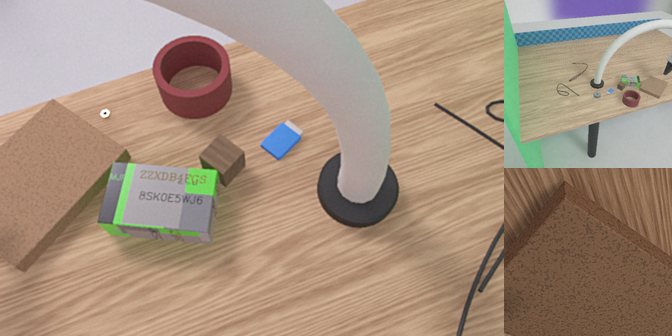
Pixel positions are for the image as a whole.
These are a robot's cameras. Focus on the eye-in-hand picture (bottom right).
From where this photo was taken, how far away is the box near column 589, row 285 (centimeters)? 20.9 cm.
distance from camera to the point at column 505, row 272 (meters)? 0.194 m.
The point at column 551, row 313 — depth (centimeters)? 22.5 cm.
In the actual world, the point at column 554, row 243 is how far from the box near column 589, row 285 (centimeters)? 4.6 cm.
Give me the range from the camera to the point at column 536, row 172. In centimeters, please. 17.6 cm.
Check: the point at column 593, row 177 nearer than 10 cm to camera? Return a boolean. False
